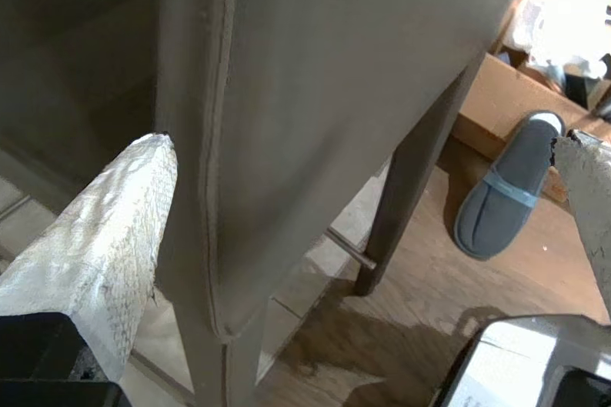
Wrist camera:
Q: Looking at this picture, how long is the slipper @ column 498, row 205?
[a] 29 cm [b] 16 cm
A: a
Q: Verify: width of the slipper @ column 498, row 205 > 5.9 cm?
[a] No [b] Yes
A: b
